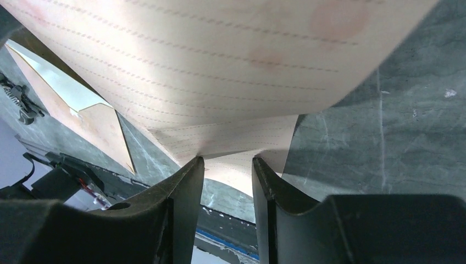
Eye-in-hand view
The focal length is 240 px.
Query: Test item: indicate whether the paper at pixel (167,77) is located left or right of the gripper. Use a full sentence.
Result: To bring the tool in line with the paper at pixel (167,77), nudge it left.
